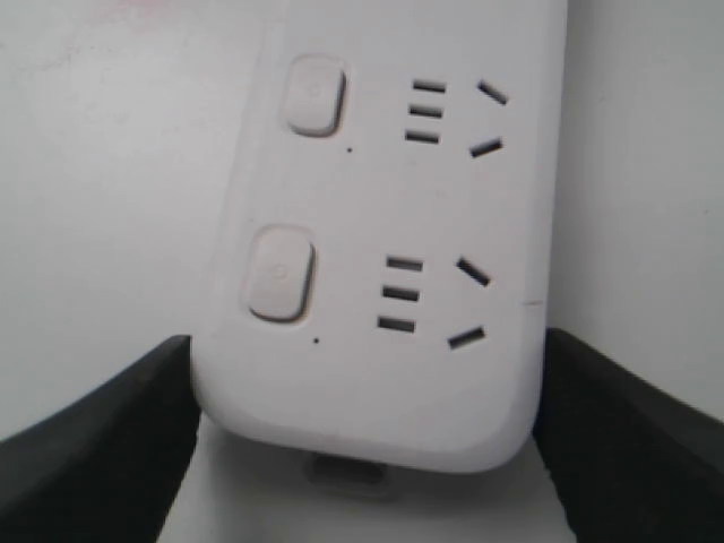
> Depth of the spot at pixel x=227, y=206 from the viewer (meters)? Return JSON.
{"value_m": 0.119}
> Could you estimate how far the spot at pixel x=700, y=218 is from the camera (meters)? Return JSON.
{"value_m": 0.149}
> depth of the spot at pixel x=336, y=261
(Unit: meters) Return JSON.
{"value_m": 0.114}
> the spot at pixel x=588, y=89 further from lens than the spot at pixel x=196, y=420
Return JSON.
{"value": true}
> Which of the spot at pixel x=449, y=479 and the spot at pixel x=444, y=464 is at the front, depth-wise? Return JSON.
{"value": "spot at pixel x=444, y=464"}
